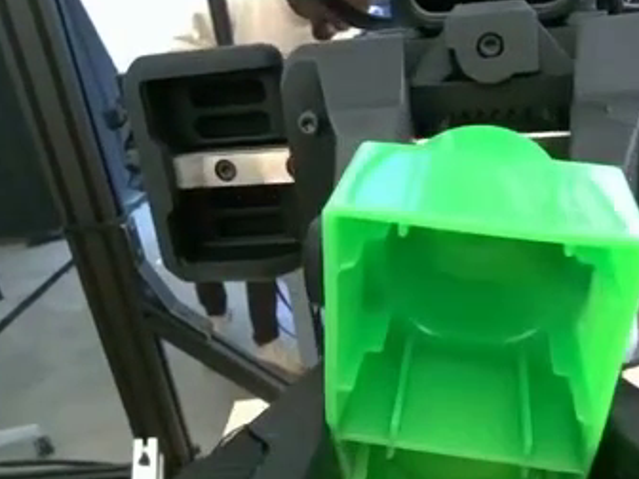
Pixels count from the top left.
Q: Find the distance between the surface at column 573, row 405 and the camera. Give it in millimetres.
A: 77 millimetres
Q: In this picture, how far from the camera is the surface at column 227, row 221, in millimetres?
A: 183 millimetres
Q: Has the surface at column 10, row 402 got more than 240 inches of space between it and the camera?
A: no
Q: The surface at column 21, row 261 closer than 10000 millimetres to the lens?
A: yes
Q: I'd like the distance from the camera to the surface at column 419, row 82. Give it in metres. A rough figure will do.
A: 0.15 metres
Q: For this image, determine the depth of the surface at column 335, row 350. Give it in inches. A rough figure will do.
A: 3 inches
